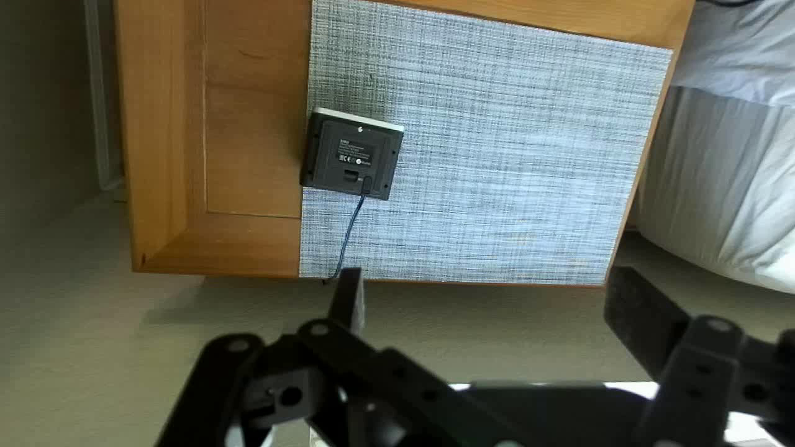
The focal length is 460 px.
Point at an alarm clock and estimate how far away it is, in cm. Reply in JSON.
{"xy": [354, 155], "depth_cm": 48.2}
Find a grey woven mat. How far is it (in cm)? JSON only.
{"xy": [497, 155], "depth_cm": 57.8}
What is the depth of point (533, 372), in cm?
61.2
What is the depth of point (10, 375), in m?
0.502
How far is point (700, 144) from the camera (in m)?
0.732
